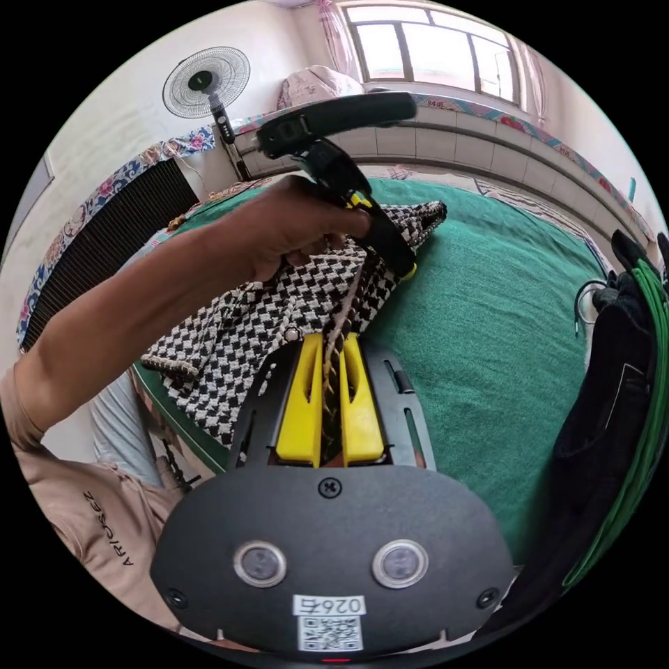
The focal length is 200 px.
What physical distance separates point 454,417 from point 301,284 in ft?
1.005

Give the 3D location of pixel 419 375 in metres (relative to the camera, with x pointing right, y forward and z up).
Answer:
(0.103, 0.232, -0.040)

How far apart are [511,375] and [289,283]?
38.1 centimetres

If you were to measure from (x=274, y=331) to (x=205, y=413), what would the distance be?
0.526 ft

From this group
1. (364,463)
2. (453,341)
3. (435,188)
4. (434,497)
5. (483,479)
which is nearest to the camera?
(434,497)

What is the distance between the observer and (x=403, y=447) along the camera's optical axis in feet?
0.202

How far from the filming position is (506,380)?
0.667 feet

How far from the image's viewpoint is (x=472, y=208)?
37.1 cm

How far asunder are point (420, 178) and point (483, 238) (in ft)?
1.284

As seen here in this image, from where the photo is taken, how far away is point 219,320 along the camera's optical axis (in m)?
0.308

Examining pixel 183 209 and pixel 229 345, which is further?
pixel 183 209

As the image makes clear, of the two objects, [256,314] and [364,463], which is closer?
[364,463]

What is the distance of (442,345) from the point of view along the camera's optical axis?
24.2cm

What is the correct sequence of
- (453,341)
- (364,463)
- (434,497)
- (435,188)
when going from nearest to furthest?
(434,497)
(364,463)
(453,341)
(435,188)

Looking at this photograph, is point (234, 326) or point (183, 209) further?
point (183, 209)

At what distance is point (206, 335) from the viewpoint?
0.297m

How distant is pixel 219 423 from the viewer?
223 mm

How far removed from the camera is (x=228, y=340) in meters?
0.304

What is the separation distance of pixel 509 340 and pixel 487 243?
245 mm

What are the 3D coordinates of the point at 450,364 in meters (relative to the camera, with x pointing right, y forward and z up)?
(0.147, 0.229, -0.028)

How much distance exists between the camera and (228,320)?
12.60 inches

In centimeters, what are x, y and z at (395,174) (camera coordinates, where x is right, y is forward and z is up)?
(21.9, 55.5, 62.3)

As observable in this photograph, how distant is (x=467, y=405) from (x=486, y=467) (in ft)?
0.274
